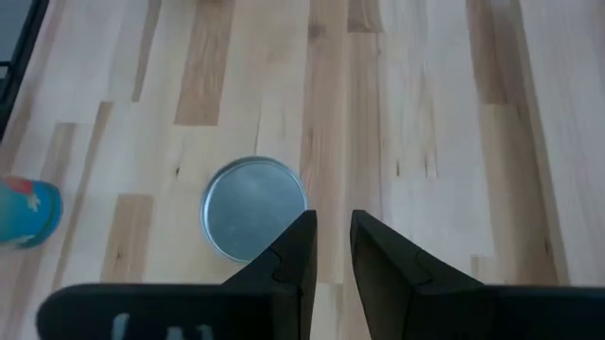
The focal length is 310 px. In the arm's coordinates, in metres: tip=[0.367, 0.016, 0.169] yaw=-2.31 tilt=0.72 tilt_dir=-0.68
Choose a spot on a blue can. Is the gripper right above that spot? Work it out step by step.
Blue can: at (30, 197)
Where the gripper would land: (330, 263)
Offset right in the image ≈ -0.261 m
Offset up in the image ≈ 0.053 m
Image right, in the arm's axes = (cos(yaw), sin(yaw)) = (cos(-2.31), sin(-2.31)) = (-0.674, -0.739)
Image up, in the arm's axes = (-sin(yaw), cos(yaw)) = (0.739, -0.674)
Move = offset right × image right + offset up × image up = -0.261 × (-0.674, -0.739) + 0.053 × (0.739, -0.674) = (0.215, 0.157) m
Goal = tip + move = (0.367, 0.016) + (0.215, 0.157) = (0.582, 0.173) m
Length of the move = √(0.215² + 0.157²) = 0.266 m
Lined up (within 0.02 m)? 0.266 ≥ 0.02, so no
